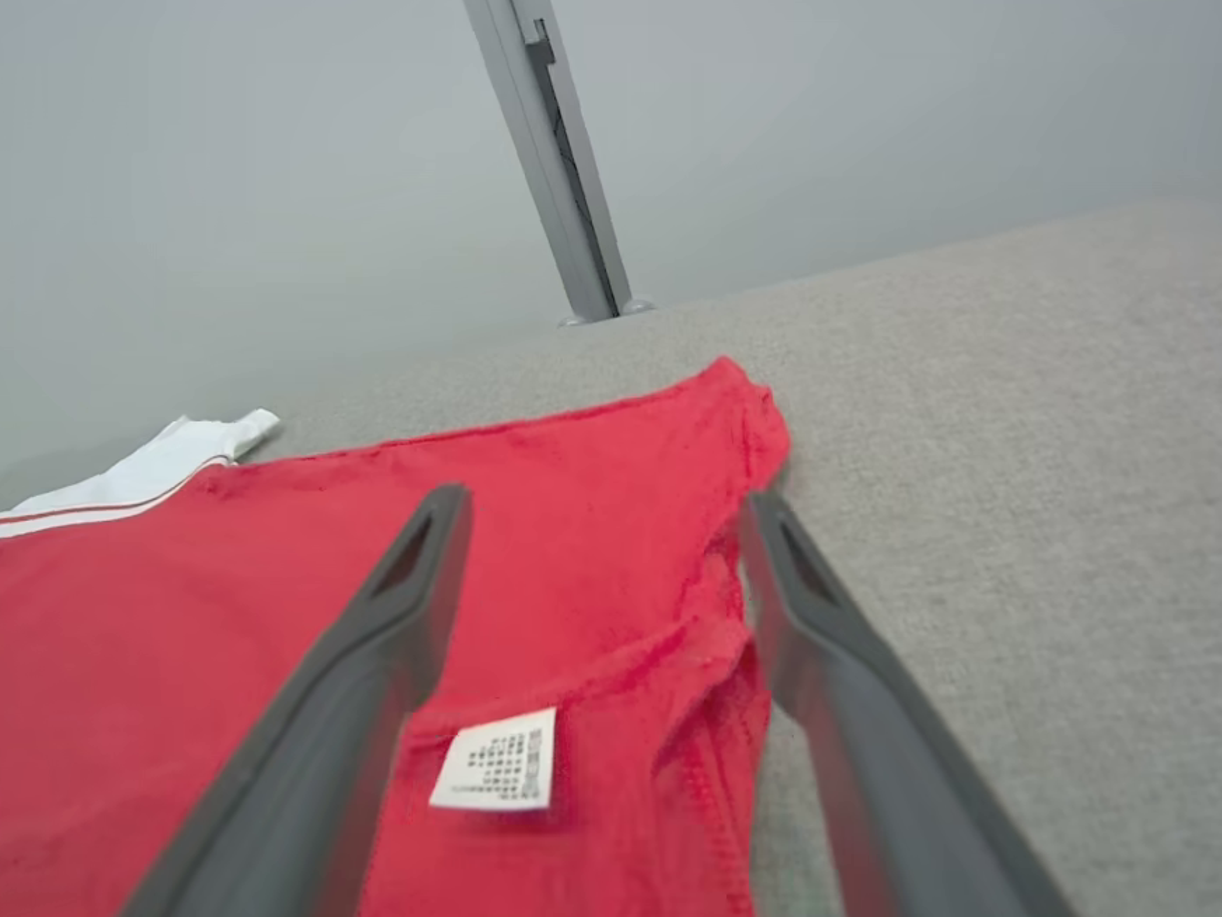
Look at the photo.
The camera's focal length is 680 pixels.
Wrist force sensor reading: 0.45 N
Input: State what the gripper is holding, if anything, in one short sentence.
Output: The gripper's jaws are open and don't appear to be holding anything.
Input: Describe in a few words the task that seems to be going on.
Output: Handling or folding laundry
Input: I'd like to know the width of the label seen at (497,760).
Output: around 2.6cm
Input: How far is the garment seen at (182,632) from where the picture was taken?
Output: around 25.6cm
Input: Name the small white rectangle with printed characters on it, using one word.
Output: Label
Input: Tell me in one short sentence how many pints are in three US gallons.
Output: There are 24 US pints in three US gallons.
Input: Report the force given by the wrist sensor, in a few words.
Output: 0.45 N
